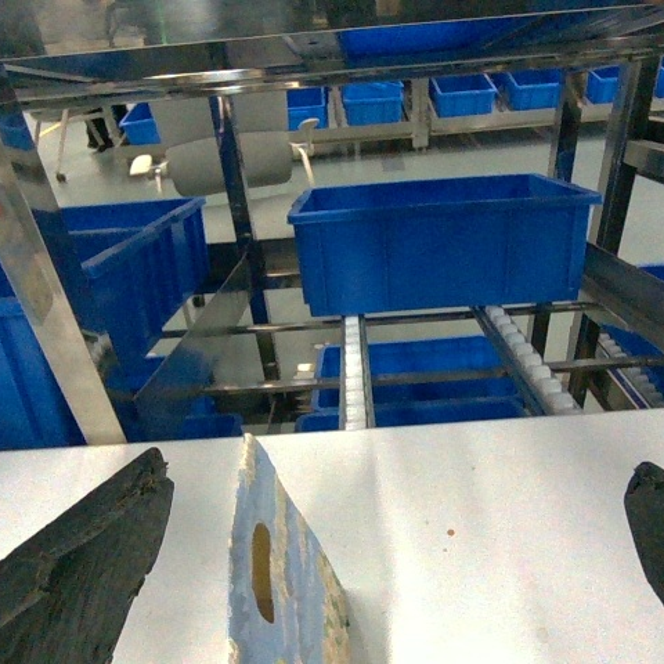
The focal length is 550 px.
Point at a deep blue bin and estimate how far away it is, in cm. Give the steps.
Position in the image: (495, 238)
Endpoints: (297, 253), (584, 234)
Apparent size = √((584 - 297)² + (253 - 234)²) = 288 px
Actual size ≈ 44.1 cm
Distance = focal length · actual size / apparent size = 550 · 44.1 / 288 = 84.2 cm
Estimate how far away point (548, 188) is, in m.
0.991
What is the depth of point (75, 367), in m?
0.451
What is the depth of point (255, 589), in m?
0.216
